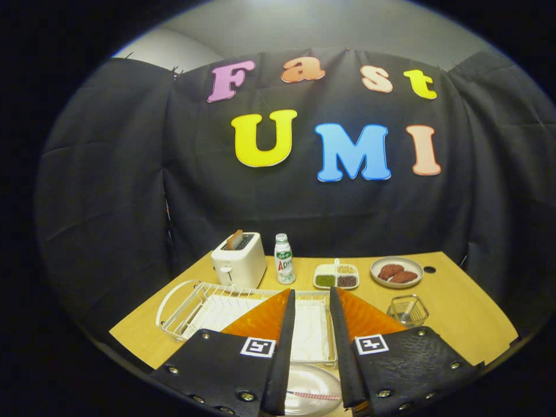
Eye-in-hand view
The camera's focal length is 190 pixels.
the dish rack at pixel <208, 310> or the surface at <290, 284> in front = The dish rack at pixel <208, 310>.
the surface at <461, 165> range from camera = 637 millimeters.
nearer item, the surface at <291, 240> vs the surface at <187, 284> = The surface at <187, 284>.
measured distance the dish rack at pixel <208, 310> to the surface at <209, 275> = 239 millimeters.
